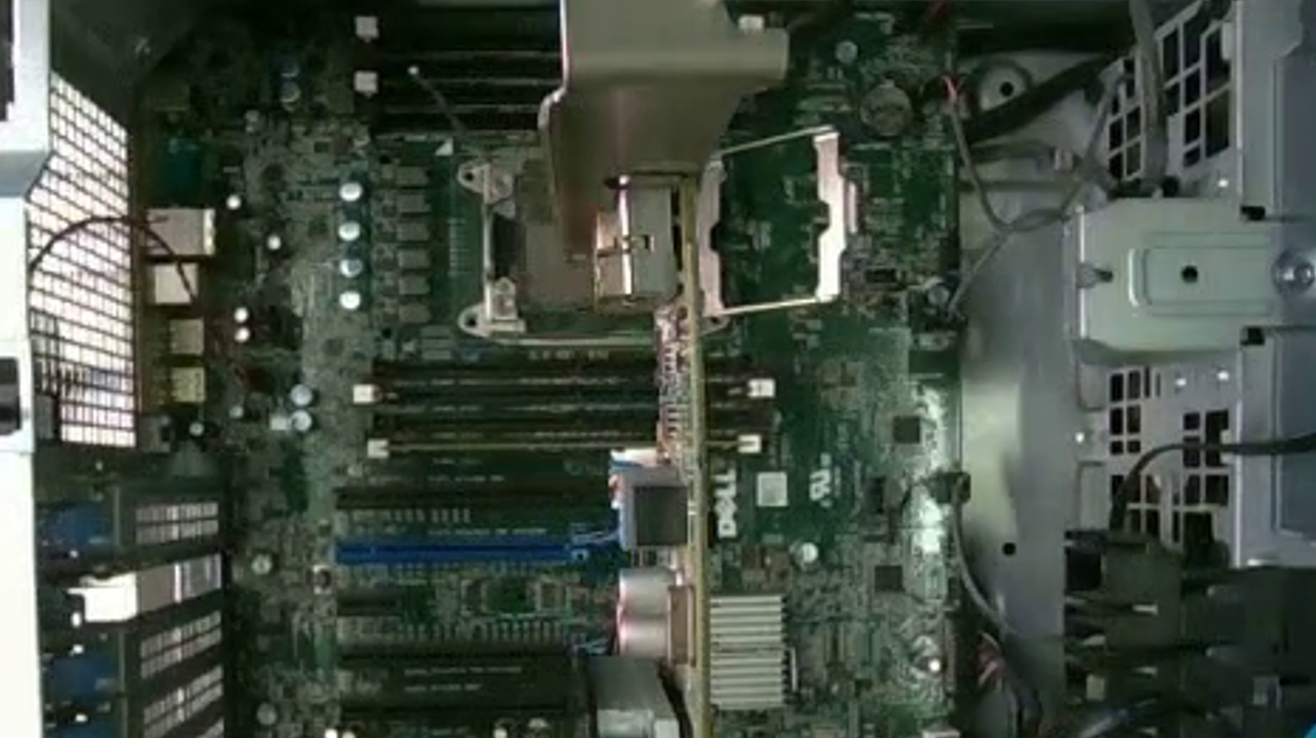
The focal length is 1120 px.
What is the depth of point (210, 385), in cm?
42.4
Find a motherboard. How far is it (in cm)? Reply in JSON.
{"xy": [425, 414], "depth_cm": 42.8}
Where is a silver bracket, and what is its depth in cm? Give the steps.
Position in the image: (1173, 272)
Endpoints: (1203, 202), (1212, 351)
Apparent size = √((1212 - 1203)² + (351 - 202)²) = 149 px
Physical size ≈ 4.8 cm
Depth = focal length × physical size / apparent size = 1120 × 4.8 / 149 = 36.1 cm
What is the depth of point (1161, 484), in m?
0.408
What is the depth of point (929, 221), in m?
0.435
